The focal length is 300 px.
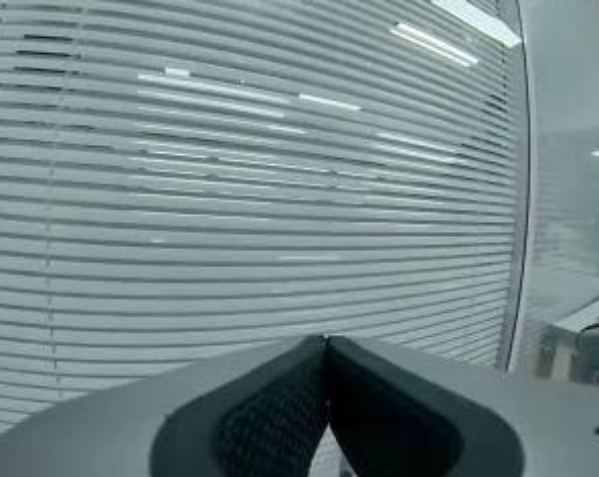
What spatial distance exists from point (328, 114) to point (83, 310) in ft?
1.223

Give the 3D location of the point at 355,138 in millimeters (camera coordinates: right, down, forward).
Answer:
(75, -135, 393)

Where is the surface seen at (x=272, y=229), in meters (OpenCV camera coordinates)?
(-0.033, -0.011, 0.369)

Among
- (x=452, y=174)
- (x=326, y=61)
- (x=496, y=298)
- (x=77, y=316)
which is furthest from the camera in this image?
(x=496, y=298)

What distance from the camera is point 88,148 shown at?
0.282m

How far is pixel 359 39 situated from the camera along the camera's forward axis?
0.373 meters

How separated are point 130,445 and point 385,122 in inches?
17.31

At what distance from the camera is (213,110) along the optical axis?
32.3 centimetres

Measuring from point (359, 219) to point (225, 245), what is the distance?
7.10 inches

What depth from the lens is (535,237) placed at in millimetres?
573

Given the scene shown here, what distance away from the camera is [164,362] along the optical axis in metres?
0.344

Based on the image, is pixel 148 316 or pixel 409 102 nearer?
pixel 148 316

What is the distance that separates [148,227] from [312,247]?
0.195 m

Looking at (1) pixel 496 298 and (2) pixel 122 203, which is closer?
(2) pixel 122 203

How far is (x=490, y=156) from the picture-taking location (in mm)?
502

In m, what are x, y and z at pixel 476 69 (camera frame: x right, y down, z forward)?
(0.336, -0.315, 0.466)

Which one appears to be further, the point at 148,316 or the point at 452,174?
the point at 452,174

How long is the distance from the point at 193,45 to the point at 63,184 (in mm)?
210

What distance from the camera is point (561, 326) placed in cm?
63.9

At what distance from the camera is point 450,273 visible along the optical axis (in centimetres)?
49.6

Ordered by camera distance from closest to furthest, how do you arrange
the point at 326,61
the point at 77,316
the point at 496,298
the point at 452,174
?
the point at 77,316 < the point at 326,61 < the point at 452,174 < the point at 496,298

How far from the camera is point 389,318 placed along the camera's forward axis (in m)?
0.457

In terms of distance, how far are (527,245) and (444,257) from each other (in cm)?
25.4
